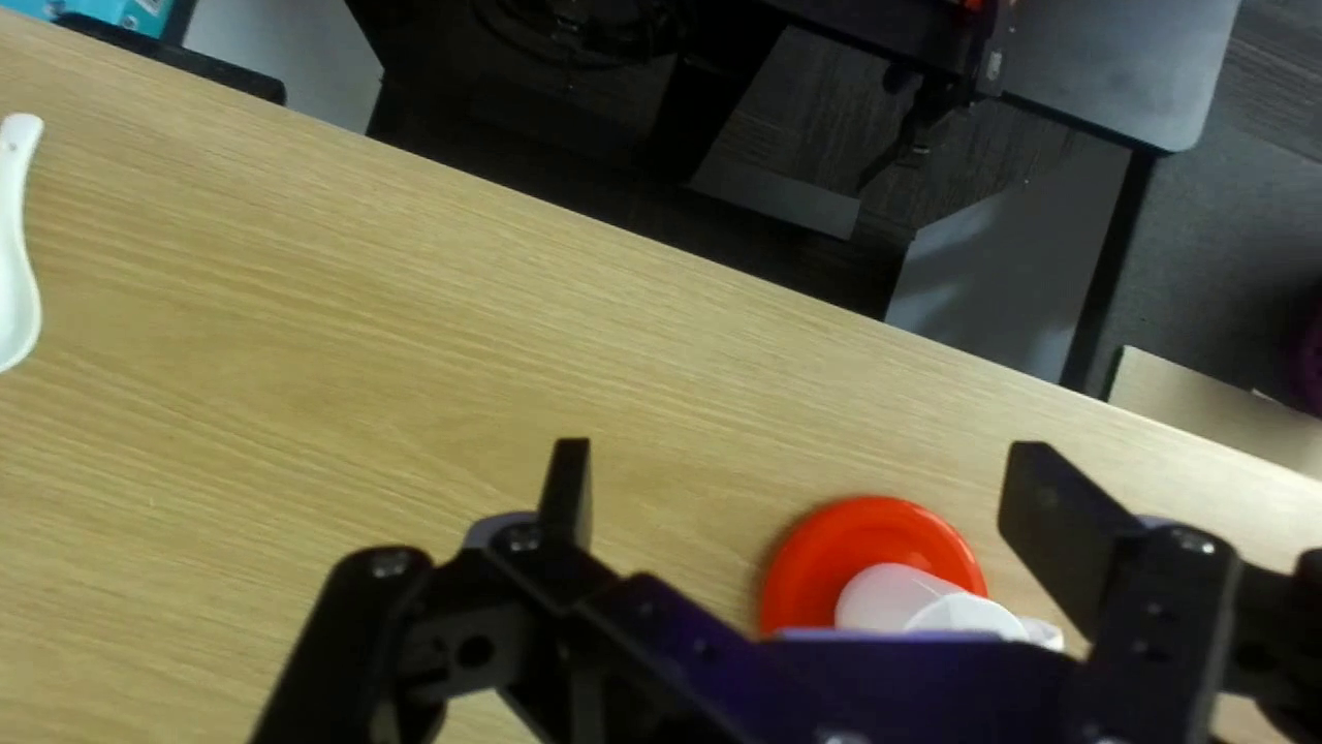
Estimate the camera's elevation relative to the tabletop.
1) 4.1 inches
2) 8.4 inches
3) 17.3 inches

3) 17.3 inches

